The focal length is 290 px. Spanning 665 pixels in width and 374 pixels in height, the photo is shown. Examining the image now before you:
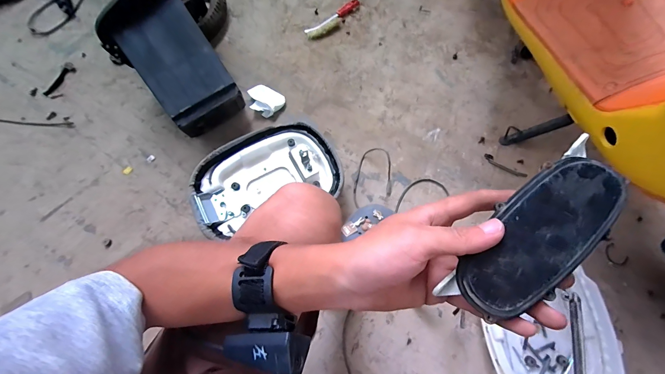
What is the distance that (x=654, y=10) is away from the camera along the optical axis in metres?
0.587

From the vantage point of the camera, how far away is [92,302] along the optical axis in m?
0.227

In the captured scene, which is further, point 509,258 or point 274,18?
point 274,18

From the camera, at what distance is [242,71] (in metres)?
0.906

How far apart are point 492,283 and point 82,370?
11.07 inches

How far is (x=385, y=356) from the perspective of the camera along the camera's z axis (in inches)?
25.33

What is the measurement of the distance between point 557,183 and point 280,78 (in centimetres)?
85.3

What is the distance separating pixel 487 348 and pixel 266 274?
60.9cm

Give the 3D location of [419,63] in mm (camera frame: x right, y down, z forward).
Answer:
(278, -395, 916)

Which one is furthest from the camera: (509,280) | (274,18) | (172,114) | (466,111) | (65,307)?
(274,18)

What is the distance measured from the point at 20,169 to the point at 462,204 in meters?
1.138

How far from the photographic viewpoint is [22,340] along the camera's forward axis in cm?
18.9

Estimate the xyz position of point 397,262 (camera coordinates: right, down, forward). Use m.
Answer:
(0.042, 0.049, 0.186)

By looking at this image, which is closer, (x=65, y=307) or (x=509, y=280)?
(x=509, y=280)

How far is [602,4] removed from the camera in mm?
622

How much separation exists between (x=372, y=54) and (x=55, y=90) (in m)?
0.944

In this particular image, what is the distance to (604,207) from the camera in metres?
0.183

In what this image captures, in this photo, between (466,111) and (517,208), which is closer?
(517,208)

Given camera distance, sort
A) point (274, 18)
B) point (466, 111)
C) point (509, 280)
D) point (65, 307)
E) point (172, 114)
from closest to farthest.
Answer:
point (509, 280) < point (65, 307) < point (172, 114) < point (466, 111) < point (274, 18)

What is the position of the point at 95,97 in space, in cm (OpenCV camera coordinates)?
(-71.3, -27.0, 86.0)

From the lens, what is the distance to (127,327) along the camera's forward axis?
23.2cm

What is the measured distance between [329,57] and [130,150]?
2.176 feet

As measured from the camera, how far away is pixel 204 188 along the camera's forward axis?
69.6 cm
